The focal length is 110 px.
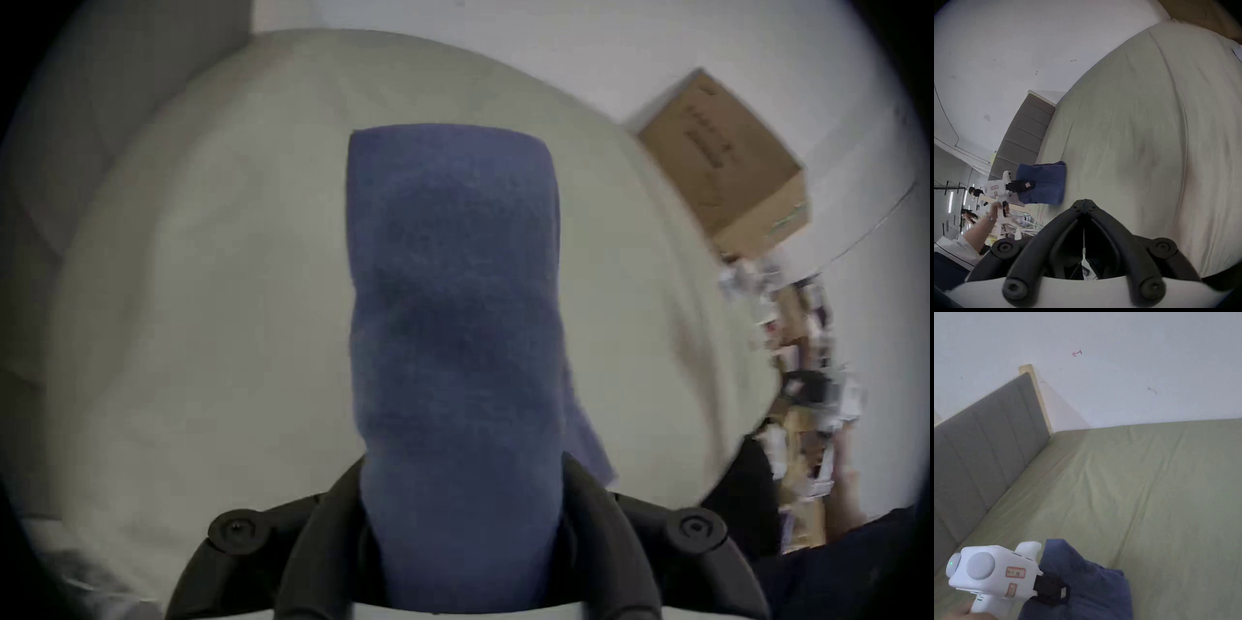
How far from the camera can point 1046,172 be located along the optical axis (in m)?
0.47

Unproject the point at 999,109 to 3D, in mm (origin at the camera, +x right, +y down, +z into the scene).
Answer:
(-1399, -710, 1349)

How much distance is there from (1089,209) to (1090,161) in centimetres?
28.4

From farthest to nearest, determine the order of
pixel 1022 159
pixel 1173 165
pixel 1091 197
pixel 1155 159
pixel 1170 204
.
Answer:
pixel 1022 159 → pixel 1091 197 → pixel 1155 159 → pixel 1173 165 → pixel 1170 204

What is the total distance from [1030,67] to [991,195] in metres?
1.14

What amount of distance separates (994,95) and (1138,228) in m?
1.92

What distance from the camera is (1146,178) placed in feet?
0.70

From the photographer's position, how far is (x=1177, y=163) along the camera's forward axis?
172 millimetres

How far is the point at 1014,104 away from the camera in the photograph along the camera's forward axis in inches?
50.22

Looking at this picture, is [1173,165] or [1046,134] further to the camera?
[1046,134]

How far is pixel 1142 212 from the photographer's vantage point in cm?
18.9

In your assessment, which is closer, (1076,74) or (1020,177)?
(1020,177)

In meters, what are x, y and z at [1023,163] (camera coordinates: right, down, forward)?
(-0.560, 0.080, 0.886)

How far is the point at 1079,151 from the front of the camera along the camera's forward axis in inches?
17.51

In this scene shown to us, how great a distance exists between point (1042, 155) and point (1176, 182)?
839 millimetres

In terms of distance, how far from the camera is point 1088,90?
2.084 feet

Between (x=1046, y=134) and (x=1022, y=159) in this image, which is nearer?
(x=1022, y=159)

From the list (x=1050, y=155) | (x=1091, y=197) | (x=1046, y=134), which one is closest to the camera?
(x=1091, y=197)

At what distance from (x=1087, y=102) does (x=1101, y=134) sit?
0.28 meters

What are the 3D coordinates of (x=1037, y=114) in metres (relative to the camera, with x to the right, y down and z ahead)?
(-0.522, -0.410, 1.066)

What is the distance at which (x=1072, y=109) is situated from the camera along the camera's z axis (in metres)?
0.70

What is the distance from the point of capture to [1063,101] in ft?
3.29

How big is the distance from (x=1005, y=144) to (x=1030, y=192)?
0.62 m
